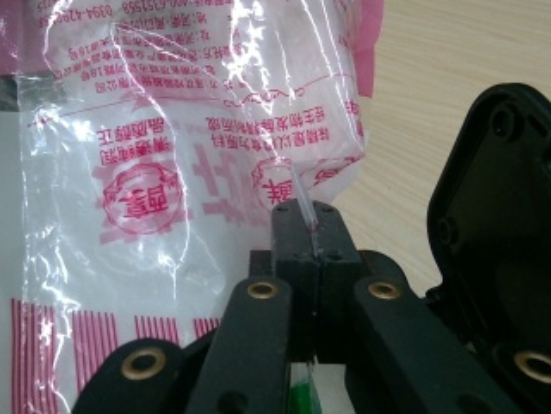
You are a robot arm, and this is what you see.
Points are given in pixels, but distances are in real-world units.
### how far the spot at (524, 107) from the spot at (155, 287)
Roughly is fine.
12cm

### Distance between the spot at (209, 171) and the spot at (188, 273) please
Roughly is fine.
4cm

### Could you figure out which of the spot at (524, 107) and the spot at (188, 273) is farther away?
the spot at (188, 273)

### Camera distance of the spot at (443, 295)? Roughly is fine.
13cm

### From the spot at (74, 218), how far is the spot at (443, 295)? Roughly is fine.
14cm

